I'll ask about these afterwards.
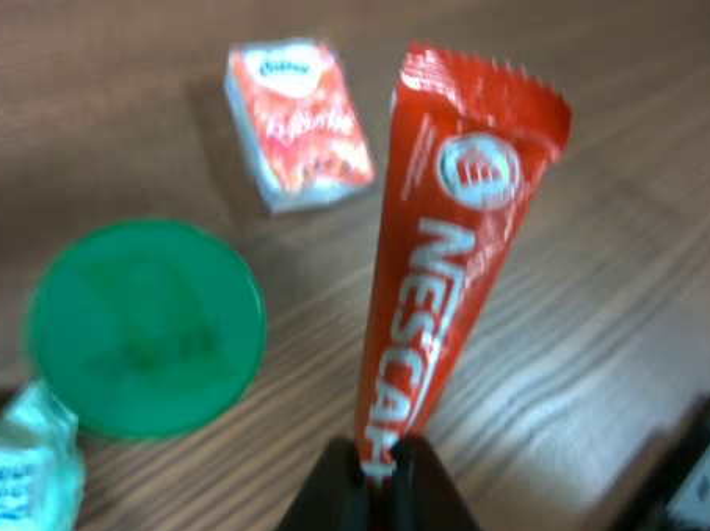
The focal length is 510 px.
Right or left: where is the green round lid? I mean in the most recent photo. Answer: Left
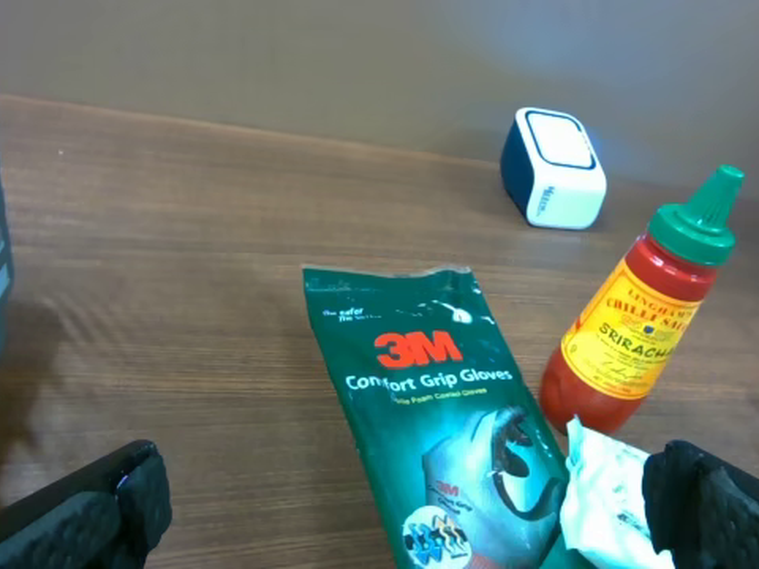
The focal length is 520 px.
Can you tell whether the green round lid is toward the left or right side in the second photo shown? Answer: Right
